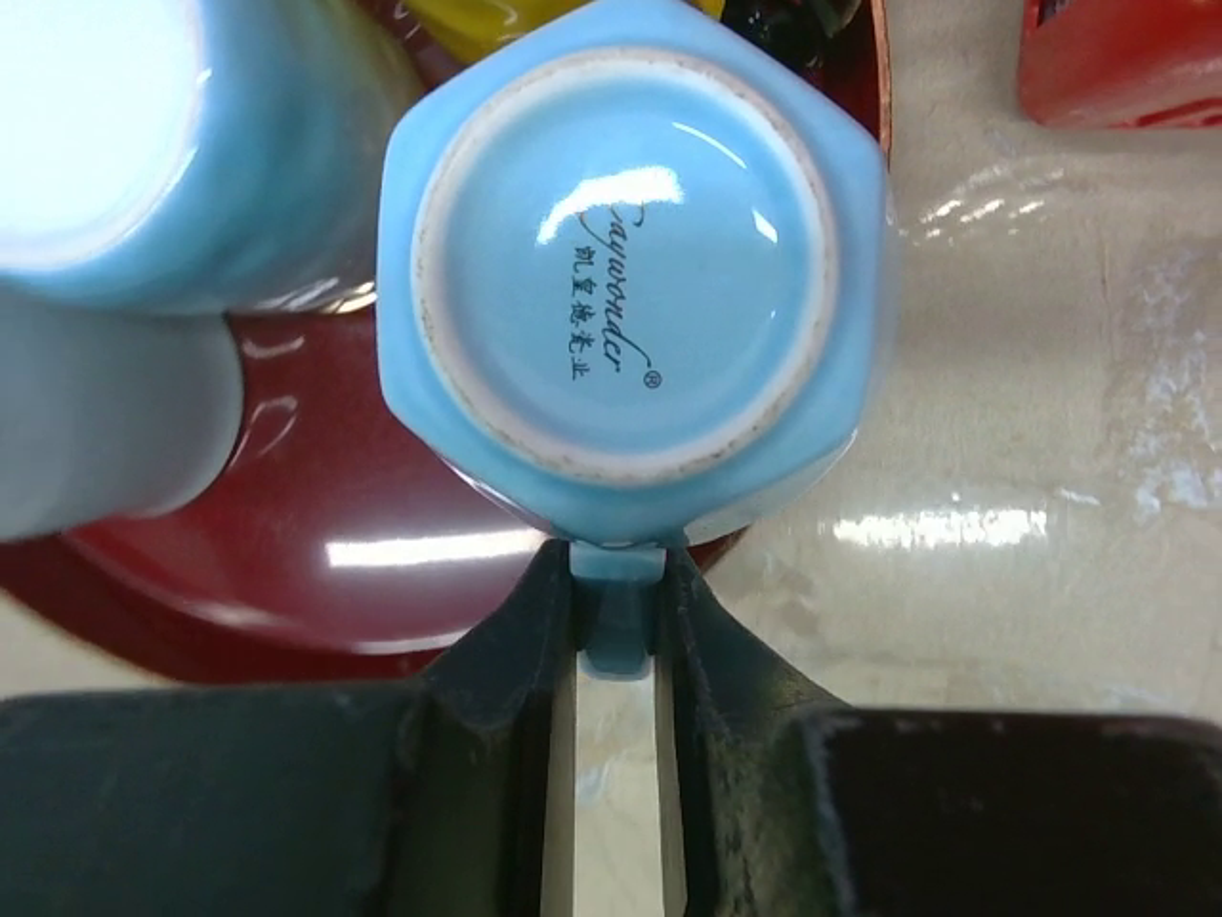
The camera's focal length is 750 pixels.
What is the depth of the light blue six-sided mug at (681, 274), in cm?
8.6
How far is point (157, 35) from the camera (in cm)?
11.7
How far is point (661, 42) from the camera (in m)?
0.080
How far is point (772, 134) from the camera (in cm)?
7.9
